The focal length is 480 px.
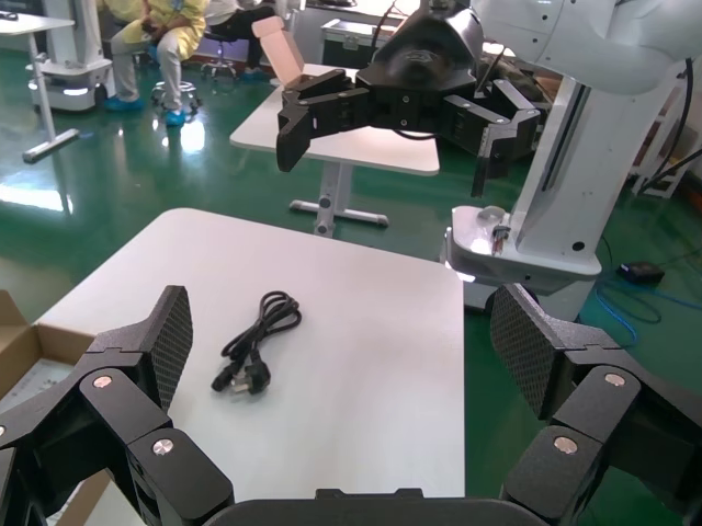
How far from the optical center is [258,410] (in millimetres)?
568

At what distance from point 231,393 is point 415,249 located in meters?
1.94

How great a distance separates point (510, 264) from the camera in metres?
1.89

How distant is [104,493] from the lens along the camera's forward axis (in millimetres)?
452

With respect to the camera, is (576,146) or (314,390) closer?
(314,390)

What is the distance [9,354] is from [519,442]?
4.925 feet

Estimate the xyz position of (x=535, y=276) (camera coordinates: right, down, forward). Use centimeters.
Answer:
(70.0, 5.3, 189.3)

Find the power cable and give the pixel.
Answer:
(257, 341)

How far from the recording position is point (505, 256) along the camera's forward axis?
6.169ft

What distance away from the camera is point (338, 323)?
72.1 cm

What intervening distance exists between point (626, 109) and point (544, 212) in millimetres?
408

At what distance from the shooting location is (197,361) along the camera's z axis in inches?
24.31

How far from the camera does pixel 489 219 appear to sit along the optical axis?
2072 mm

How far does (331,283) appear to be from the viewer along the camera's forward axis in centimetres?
80.5

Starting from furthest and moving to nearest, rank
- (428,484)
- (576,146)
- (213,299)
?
(576,146) → (213,299) → (428,484)

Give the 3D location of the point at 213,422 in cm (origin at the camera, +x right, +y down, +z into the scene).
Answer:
(-16.2, 18.7, 54.5)

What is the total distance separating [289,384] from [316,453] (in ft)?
0.35

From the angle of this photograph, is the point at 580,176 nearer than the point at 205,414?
No
